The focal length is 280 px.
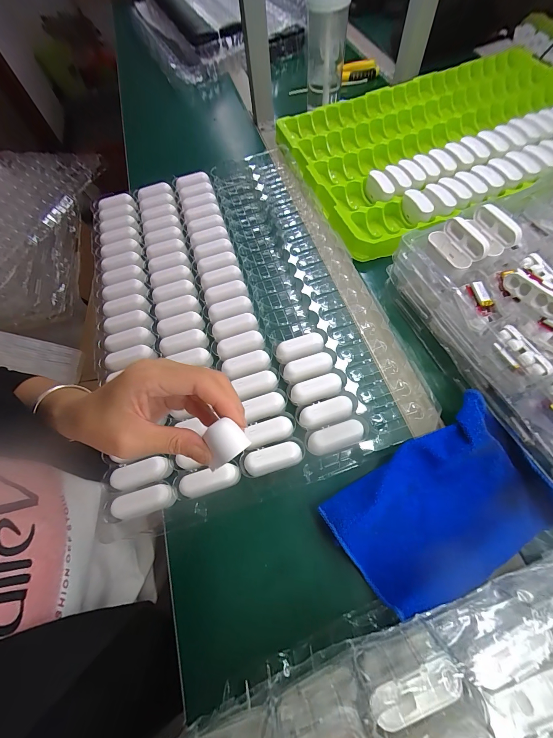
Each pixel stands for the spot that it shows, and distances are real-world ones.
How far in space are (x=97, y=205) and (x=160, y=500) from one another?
0.529 metres

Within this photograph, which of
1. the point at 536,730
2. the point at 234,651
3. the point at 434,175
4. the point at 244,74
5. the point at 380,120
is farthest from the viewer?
the point at 244,74

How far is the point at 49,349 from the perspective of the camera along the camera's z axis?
2.464 ft

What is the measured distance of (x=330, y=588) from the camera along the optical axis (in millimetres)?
277

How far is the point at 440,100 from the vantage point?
0.555m

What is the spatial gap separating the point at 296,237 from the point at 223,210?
5.56 inches

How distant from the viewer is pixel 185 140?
3.073 ft

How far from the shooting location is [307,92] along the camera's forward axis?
2.281ft

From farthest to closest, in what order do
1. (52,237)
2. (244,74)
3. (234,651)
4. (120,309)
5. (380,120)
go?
(52,237) → (244,74) → (380,120) → (120,309) → (234,651)

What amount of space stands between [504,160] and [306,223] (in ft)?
1.118

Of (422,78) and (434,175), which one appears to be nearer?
(434,175)

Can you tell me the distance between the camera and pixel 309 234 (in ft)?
1.557

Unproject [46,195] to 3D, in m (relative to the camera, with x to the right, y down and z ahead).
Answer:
(-0.679, -0.513, 0.833)

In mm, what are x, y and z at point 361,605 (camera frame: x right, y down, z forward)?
(81, 224, 267)

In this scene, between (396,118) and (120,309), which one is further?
(396,118)

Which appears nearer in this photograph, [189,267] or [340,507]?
[340,507]

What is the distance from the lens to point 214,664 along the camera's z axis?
10.11 inches

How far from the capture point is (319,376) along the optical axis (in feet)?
1.132

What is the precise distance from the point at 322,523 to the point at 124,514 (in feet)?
0.690

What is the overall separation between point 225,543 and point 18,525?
0.591 ft

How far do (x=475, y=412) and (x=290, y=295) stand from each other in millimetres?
278

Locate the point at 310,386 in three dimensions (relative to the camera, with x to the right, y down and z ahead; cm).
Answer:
(4.1, 2.1, 34.2)

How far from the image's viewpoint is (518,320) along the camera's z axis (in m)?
0.318
